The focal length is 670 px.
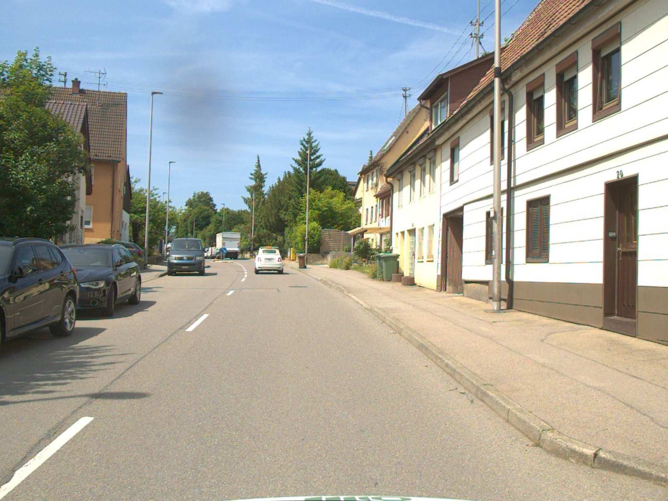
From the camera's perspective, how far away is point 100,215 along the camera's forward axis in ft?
152

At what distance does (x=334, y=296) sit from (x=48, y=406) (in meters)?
14.9

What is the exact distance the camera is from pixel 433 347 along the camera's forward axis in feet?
31.8

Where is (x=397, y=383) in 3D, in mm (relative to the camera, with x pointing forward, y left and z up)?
(7701, -719, -1443)

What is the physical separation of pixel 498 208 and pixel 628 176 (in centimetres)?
439

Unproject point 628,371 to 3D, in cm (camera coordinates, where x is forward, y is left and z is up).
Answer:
(760, -329, -129)

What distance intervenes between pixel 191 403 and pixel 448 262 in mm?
15772

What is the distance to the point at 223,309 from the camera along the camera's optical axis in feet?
53.8

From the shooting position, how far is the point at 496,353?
902 centimetres

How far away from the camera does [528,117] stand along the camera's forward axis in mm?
14294

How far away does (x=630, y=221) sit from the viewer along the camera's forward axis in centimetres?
1075

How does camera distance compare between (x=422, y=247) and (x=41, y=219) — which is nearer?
(x=41, y=219)

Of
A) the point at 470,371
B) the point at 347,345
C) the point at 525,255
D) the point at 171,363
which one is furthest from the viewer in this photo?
the point at 525,255

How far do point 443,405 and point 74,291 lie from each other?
24.1 feet

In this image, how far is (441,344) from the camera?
9.87 metres

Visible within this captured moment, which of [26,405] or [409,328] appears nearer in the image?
[26,405]

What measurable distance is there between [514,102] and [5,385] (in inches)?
464

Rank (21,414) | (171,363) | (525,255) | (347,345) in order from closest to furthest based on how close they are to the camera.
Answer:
(21,414) < (171,363) < (347,345) < (525,255)

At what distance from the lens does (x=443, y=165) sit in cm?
2189

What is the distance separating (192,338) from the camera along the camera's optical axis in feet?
36.3

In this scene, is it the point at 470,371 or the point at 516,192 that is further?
the point at 516,192

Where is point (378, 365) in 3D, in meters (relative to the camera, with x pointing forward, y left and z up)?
(8.77, -0.57, -1.42)

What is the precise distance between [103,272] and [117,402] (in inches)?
325
